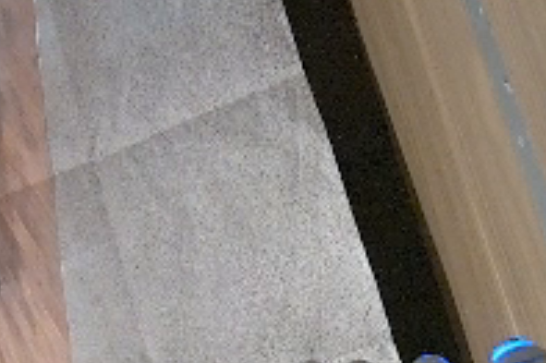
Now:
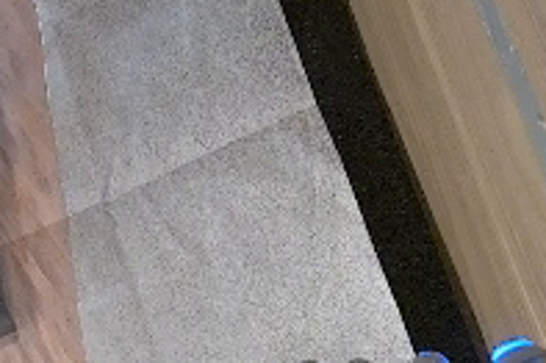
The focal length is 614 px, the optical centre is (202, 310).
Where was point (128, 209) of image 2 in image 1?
[115, 170]
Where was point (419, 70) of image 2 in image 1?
[403, 39]
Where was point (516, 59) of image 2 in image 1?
[486, 22]
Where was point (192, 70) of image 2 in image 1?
[182, 34]
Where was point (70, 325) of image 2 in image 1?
[52, 283]
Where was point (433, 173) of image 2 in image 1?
[415, 145]
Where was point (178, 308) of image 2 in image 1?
[159, 271]
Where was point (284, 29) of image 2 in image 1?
out of view
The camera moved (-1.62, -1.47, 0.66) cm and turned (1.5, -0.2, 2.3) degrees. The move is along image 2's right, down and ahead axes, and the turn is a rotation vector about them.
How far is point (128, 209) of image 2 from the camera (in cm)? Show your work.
Match in image 1: (115, 170)
Lens distortion: small, but non-square pixels can throw off triangulation
Depth ≈ 54.3 cm
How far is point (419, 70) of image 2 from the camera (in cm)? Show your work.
Match in image 1: (403, 39)
Lens distortion: small, but non-square pixels can throw off triangulation
Depth ≈ 41.9 cm
